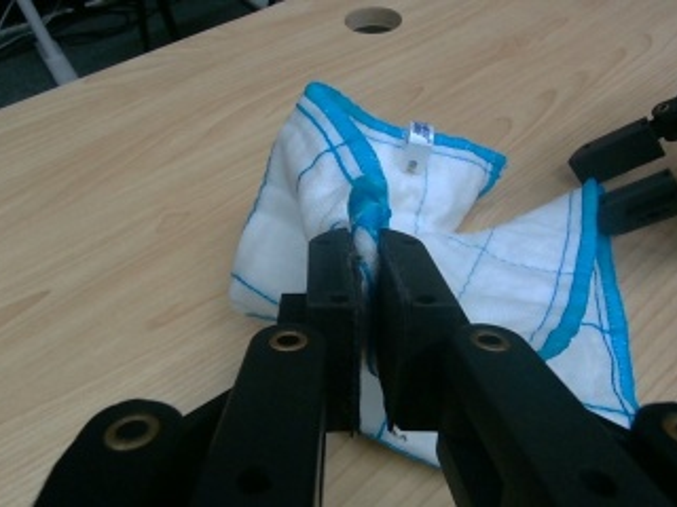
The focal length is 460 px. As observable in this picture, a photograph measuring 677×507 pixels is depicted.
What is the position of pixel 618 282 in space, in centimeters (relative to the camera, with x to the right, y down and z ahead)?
(13.7, 1.4, 23.0)

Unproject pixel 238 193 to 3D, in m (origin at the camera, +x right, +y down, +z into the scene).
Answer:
(-0.060, -0.036, 0.273)

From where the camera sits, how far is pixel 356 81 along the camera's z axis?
0.341 meters

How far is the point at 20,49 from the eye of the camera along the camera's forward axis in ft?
5.259

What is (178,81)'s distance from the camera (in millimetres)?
349

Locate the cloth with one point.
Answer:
(422,201)

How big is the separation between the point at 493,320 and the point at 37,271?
0.777ft

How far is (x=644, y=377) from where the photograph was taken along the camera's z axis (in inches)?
7.89

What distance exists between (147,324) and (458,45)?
31.4cm

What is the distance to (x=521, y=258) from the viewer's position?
0.226m

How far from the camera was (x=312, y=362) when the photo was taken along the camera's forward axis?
0.220ft

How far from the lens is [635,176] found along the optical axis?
273 millimetres

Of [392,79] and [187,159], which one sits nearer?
[187,159]

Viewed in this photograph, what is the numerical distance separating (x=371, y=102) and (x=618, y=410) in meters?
0.236

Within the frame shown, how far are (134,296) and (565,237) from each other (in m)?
0.218

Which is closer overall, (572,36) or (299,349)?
(299,349)

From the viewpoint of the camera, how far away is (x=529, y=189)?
0.884ft

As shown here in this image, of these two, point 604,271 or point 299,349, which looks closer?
point 299,349
